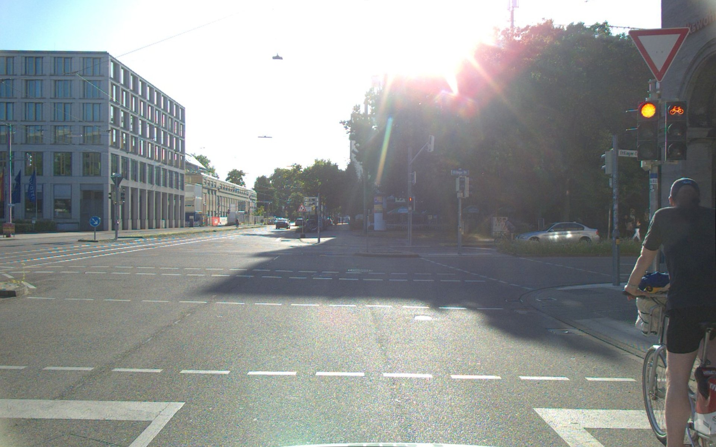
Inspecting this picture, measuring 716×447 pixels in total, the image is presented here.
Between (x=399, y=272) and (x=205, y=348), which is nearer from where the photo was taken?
(x=205, y=348)

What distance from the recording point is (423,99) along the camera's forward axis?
45910mm

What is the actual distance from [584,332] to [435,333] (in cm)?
234

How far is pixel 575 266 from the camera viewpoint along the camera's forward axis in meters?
20.3

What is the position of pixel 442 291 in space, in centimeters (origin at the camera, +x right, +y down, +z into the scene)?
(180, 157, 1378)

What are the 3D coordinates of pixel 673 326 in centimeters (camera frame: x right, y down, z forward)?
(197, 64, 382)

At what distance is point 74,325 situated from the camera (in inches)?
339

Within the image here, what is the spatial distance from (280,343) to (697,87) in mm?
11158

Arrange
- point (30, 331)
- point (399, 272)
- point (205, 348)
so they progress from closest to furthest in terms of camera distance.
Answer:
point (205, 348)
point (30, 331)
point (399, 272)

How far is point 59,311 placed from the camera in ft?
32.2

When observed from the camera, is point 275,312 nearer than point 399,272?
Yes

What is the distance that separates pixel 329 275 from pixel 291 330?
27.0 ft

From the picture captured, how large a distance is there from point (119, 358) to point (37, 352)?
1038 millimetres

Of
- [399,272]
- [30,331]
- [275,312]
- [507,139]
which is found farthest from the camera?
[507,139]

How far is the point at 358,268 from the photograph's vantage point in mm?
19456

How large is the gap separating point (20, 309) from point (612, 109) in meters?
47.2

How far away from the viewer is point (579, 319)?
1002cm

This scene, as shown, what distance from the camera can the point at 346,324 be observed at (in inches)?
365

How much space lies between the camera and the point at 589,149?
4526cm

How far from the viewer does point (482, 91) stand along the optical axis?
140 ft

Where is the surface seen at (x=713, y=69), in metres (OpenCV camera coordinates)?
(7.63, -3.12, 13.13)

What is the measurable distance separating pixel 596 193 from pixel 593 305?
32.6m

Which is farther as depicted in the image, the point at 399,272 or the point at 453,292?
the point at 399,272
